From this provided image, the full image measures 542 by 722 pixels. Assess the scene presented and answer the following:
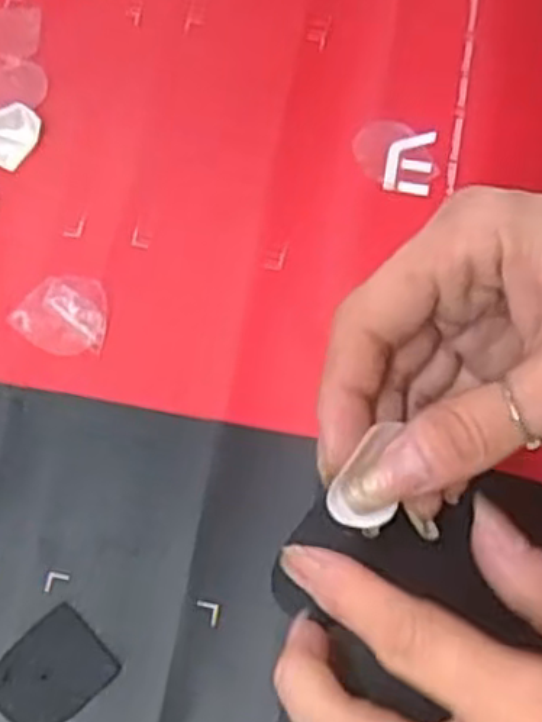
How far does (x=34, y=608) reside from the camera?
11.04 inches

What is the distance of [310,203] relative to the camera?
34.7 cm

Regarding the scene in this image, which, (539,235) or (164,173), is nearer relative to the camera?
(539,235)

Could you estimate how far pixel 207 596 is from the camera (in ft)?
0.939

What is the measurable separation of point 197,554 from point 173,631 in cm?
2.5

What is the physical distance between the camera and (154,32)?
37.5 centimetres

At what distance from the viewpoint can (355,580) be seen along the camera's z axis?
0.798 ft

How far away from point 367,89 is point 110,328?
132 millimetres

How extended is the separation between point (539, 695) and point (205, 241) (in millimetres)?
189

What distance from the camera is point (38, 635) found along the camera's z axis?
0.274 metres

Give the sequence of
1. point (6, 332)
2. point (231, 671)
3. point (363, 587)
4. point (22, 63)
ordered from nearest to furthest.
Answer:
1. point (363, 587)
2. point (231, 671)
3. point (6, 332)
4. point (22, 63)

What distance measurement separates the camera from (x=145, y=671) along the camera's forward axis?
0.276 metres

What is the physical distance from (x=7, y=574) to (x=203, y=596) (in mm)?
61

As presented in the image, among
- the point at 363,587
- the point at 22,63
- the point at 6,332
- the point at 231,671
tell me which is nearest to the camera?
the point at 363,587

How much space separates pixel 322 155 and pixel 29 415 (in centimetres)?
14.0

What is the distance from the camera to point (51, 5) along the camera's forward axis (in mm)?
374

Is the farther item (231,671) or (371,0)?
(371,0)

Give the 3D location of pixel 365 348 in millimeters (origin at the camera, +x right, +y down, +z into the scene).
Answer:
(24, -3, 255)

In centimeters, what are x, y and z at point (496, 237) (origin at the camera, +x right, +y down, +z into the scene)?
(5.5, -3.0, 25.0)

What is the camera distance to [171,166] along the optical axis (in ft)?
1.149

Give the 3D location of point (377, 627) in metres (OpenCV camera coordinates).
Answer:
(0.026, 0.065, 0.235)

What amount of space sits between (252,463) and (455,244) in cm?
9.4

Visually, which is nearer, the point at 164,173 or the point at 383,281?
the point at 383,281
